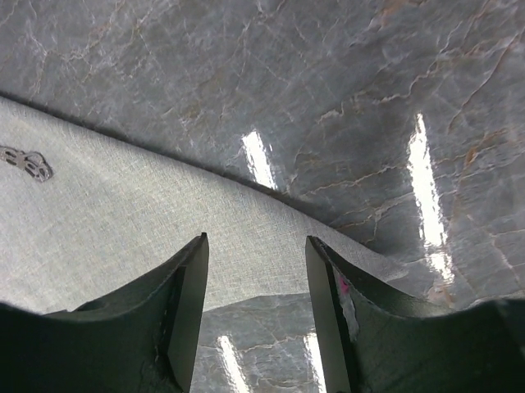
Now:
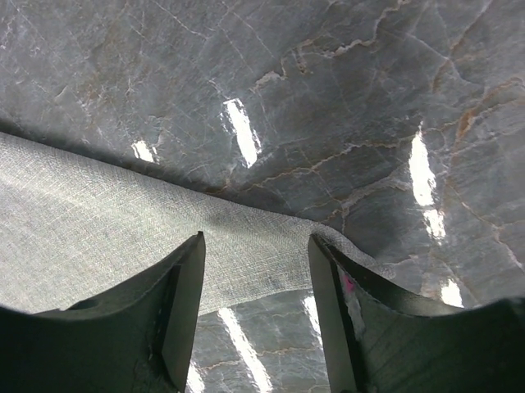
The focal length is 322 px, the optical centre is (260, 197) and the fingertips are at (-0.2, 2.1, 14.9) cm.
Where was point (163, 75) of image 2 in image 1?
[251, 106]
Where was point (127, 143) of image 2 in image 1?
[212, 153]
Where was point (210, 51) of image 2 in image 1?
[289, 92]
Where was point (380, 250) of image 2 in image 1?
[402, 249]
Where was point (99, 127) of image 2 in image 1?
[192, 139]
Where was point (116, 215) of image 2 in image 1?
[189, 211]
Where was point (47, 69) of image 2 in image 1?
[161, 94]
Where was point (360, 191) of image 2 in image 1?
[390, 202]
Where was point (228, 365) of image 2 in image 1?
[262, 349]
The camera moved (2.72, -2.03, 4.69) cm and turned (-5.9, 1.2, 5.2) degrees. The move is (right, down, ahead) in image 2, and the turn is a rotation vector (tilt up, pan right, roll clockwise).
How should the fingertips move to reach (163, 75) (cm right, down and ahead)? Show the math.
Match in image 1: (251, 106)
Lens distortion: small
Without the rotation = (251, 106) rotated by (5.9, -1.2, -5.2) degrees = (234, 70)
Parallax in x = 234 - 163 = 71 px
Pixels from centre = 234 - 260 = -26 px
Depth = (focal length * move right - pixels from centre * move ahead) / parallax = (322 * 2.72 - (-26) * 4.69) / 71 = (875.84 - (-121.94)) / 71 = 997.78 / 71 = 14.1 cm
Right of the camera = (x - centre x) * depth / focal length = (163 - 260) * 14.1 / 322 = -4.2 cm
Down from the camera = (y - centre y) * depth / focal length = (75 - 197) * 14.1 / 322 = -5.3 cm
From the fingertips = (right, down, depth) - fingertips = (-4.2, -5.3, 14.1) - (-0.2, 2.1, 14.9) = (-4.0, -7.4, -0.8) cm
Between the fingers? no
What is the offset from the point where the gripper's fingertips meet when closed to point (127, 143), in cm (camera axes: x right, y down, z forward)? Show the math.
Match in image 1: (212, 153)
Lens distortion: small
Without the rotation = (212, 153) rotated by (5.9, -1.2, -5.2) degrees = (199, 123)
Parallax in x = 199 - 127 = 72 px
Pixels from centre = 199 - 260 = -61 px
Depth = (focal length * move right - pixels from centre * move ahead) / parallax = (322 * 2.72 - (-61) * 4.69) / 72 = (875.84 - (-286.09)) / 72 = 1161.93 / 72 = 16.1 cm
Right of the camera = (x - centre x) * depth / focal length = (127 - 260) * 16.1 / 322 = -6.7 cm
Down from the camera = (y - centre y) * depth / focal length = (143 - 197) * 16.1 / 322 = -2.7 cm
From the fingertips = (right, down, depth) - fingertips = (-6.7, -2.7, 16.1) - (-0.2, 2.1, 14.9) = (-6.5, -4.8, 1.2) cm
Between the fingers? no
